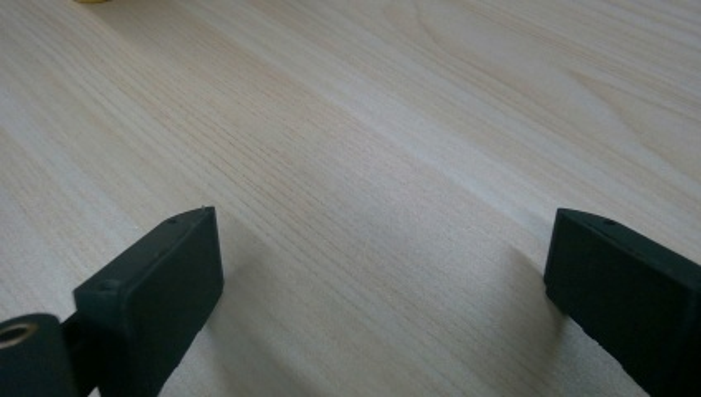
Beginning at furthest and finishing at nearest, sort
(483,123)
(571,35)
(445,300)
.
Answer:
1. (571,35)
2. (483,123)
3. (445,300)

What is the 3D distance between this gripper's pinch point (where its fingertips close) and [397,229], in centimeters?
0.9

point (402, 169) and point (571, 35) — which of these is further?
point (571, 35)

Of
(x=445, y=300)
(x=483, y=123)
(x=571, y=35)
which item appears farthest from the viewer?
(x=571, y=35)

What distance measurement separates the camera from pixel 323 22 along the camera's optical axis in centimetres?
14.9

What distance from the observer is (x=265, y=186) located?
0.113m

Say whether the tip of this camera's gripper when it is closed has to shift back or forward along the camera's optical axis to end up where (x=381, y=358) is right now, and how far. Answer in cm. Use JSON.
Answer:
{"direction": "back", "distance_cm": 2.2}

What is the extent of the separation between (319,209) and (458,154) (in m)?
0.049

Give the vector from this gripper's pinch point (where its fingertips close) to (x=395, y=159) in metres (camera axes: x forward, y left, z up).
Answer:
(0.005, -0.006, 0.019)

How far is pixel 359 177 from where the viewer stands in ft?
0.375

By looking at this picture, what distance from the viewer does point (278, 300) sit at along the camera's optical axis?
97 mm

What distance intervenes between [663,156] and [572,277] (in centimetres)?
7.5

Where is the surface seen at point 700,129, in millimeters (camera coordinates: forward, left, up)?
(122, -120, 23)

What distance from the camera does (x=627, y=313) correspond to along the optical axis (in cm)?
6.5

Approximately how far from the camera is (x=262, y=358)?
0.090m

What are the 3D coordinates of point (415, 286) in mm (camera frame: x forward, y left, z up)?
(98, -18, -24)

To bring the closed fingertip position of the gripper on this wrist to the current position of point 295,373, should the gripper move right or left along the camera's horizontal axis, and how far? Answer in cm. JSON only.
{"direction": "left", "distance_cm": 2.2}

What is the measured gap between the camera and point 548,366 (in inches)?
3.50

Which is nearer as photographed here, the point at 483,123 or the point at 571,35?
the point at 483,123

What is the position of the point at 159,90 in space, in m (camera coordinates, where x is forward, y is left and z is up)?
(0.132, 0.071, 0.040)

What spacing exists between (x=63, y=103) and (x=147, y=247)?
0.104m

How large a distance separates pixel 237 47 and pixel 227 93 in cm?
2.5

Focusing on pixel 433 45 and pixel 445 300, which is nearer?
pixel 445 300

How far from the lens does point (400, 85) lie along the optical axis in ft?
0.434

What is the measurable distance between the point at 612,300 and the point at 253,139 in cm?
10.6

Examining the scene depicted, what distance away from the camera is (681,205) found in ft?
0.358

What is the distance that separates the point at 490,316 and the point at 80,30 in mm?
188
